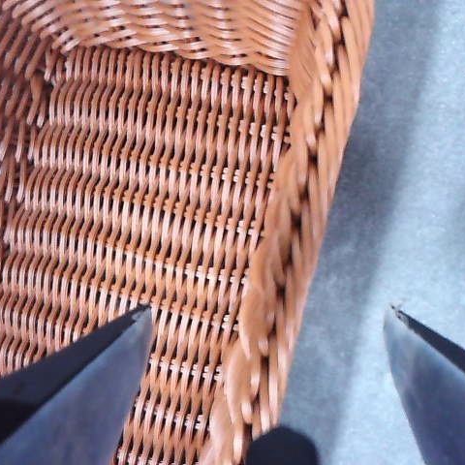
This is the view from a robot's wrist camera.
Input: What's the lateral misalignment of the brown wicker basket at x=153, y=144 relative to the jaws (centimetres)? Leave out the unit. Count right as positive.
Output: -5.6
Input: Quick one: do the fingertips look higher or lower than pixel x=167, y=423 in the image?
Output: higher
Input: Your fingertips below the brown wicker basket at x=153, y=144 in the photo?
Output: yes
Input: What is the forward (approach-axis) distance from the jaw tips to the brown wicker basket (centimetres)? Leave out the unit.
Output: 8.8
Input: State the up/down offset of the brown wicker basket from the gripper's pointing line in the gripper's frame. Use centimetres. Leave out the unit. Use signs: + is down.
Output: -3.6
